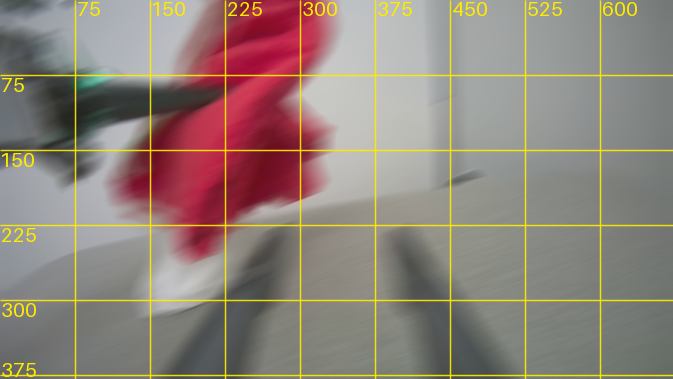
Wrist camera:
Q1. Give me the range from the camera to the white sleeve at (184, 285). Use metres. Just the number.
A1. 0.264

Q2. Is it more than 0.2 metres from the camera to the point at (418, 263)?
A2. No.

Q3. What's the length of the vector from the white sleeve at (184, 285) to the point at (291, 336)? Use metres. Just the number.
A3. 0.131

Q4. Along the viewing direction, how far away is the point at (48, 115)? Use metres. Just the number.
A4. 0.140

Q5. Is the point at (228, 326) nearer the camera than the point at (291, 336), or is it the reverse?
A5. point at (228, 326)

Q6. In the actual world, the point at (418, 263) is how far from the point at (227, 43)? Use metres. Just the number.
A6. 0.215

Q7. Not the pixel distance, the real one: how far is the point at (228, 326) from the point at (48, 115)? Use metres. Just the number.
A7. 0.177

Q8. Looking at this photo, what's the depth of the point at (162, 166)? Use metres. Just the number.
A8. 0.228

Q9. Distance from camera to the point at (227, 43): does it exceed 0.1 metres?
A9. Yes.

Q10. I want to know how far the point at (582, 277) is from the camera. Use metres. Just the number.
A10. 0.205

